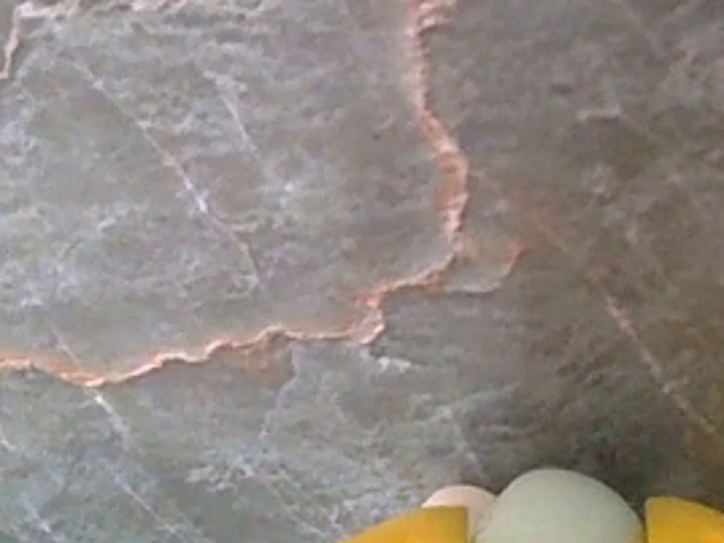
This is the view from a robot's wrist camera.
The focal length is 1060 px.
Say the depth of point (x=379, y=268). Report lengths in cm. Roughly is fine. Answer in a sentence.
The z-distance from the camera to point (x=379, y=268) is 9 centimetres.

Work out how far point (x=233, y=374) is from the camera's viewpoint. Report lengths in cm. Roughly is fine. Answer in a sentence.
The camera sees point (x=233, y=374) at a depth of 11 centimetres.

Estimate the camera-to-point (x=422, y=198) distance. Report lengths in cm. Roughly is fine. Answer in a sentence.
Point (x=422, y=198) is at a depth of 9 centimetres.

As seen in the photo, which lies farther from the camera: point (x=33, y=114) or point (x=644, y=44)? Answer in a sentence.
Depth comparison of point (x=33, y=114) and point (x=644, y=44): the farther is point (x=33, y=114).

